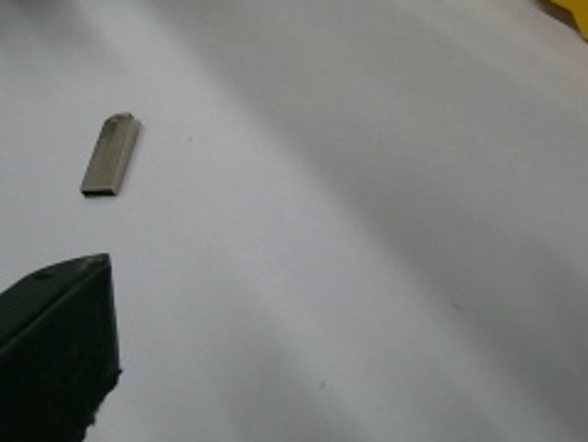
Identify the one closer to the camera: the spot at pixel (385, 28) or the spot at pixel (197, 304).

spot at pixel (197, 304)

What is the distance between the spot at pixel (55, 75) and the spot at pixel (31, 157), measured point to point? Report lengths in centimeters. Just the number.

5.0

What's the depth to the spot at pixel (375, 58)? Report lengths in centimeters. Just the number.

21.6

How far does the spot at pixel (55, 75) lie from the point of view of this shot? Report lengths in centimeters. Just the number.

24.4

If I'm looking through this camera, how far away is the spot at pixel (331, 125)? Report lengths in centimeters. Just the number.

19.8

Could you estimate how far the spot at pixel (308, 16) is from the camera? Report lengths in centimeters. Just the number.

23.9

